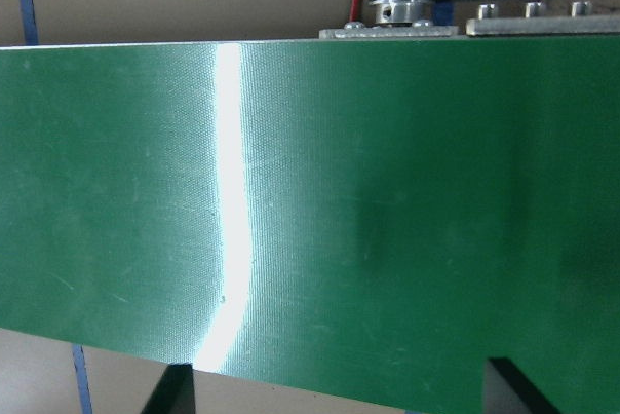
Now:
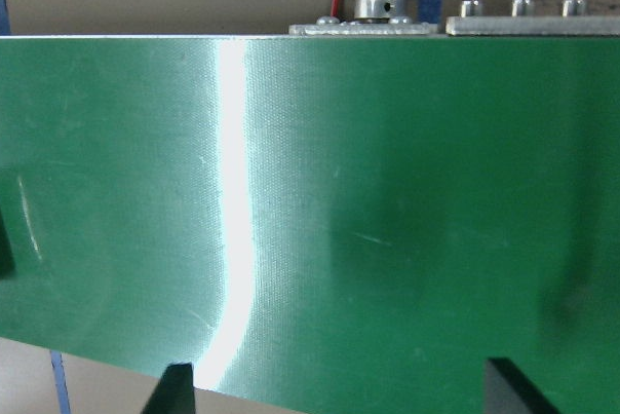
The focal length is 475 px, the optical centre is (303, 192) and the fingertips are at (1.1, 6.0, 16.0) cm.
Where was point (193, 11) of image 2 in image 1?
[217, 21]
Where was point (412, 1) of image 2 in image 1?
[429, 7]
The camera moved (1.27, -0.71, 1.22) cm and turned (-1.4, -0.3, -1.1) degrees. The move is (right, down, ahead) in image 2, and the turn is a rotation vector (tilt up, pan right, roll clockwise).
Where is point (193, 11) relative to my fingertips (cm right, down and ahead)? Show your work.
Match in image 1: (217, 21)
Lens distortion: small
With the camera's turn undone = (217, 21) rotated by (1.4, 0.3, 1.1) degrees = (222, 6)
Parallax in x = 222 - 193 = 29 px
Pixels from centre = 222 - 303 = -81 px
Depth = (focal length · move right - pixels from centre · move ahead) / parallax = (475 · 1.27 - (-81) · 1.22) / 29 = (603.25 - (-98.82)) / 29 = 702.07 / 29 = 24.2 cm
Right of the camera = (x - centre x) · depth / focal length = (193 - 303) · 24.2 / 475 = -5.6 cm
Down from the camera = (y - centre y) · depth / focal length = (11 - 192) · 24.2 / 475 = -9.2 cm
Offset = (right, down, depth) - fingertips = (-5.6, -9.2, 24.2) - (1.1, 6.0, 16.0) = (-6.7, -15.2, 8.2) cm
Between the fingers? no
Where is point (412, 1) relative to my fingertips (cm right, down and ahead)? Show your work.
Match in image 1: (429, 7)
Lens distortion: small
With the camera's turn undone = (429, 7) rotated by (1.4, 0.3, 1.1) degrees = (437, -4)
Parallax in x = 437 - 412 = 25 px
Pixels from centre = 437 - 303 = 134 px
Depth = (focal length · move right - pixels from centre · move ahead) / parallax = (475 · 1.27 - 134 · 1.22) / 25 = (603.25 - 163.48) / 25 = 439.77 / 25 = 17.6 cm
Right of the camera = (x - centre x) · depth / focal length = (412 - 303) · 17.6 / 475 = 4.0 cm
Down from the camera = (y - centre y) · depth / focal length = (1 - 192) · 17.6 / 475 = -7.1 cm
Offset = (right, down, depth) - fingertips = (4.0, -7.1, 17.6) - (1.1, 6.0, 16.0) = (2.9, -13.1, 1.6) cm
Between the fingers? no
